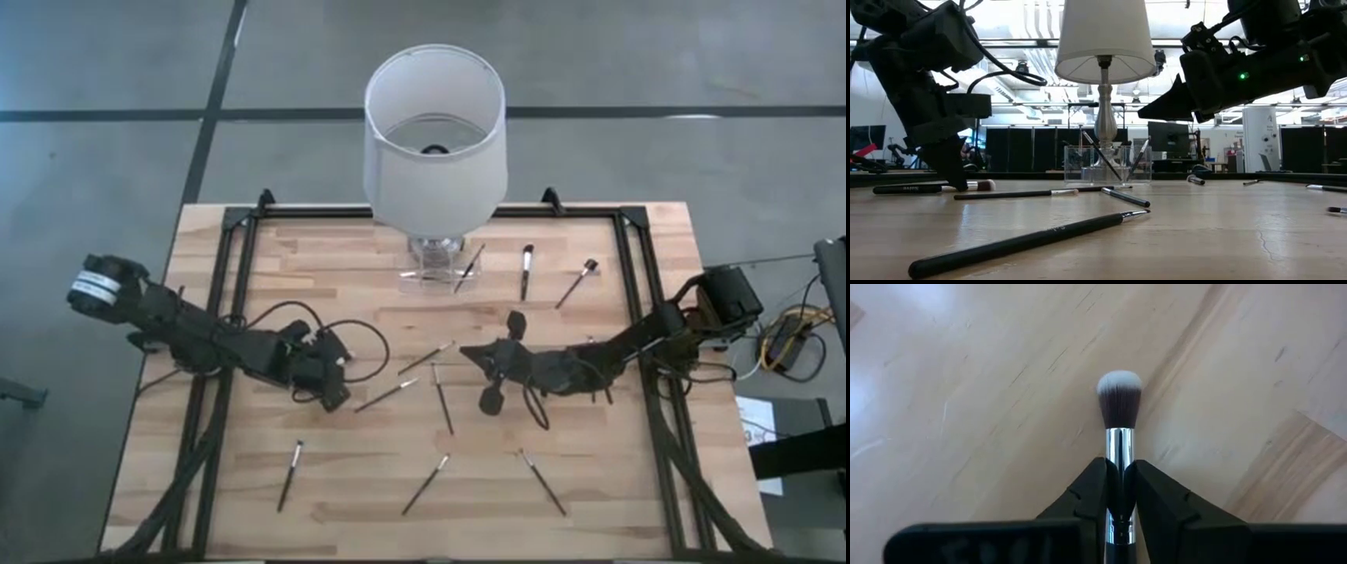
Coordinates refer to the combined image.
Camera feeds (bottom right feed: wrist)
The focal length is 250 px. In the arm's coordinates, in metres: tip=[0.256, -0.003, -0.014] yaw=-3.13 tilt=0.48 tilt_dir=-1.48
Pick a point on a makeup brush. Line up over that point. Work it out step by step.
Makeup brush: pixel (1120, 408)
Going straight down, the gripper lands at: (1123, 470)
Offset right in the image: about -0.002 m
Offset up in the image: about 0.023 m
Image right, in the arm's axes = (cos(yaw), sin(yaw)) = (cos(-3.13), sin(-3.13)) = (-1.000, -0.012)
Image up, in the arm's axes = (-sin(yaw), cos(yaw)) = (0.012, -1.000)
Move = offset right * image right + offset up * image up = -0.002 * (-1.000, -0.012) + 0.023 * (0.012, -1.000) = (0.002, -0.023) m
Target = tip + move = (0.256, -0.003) + (0.002, -0.023) = (0.258, -0.026) m
Length of the move = sqrt(0.002^2 + (-0.023)^2) = 0.023 m
Lined up to begin with (within 0.02 m)? 0.023 >= 0.02, so no
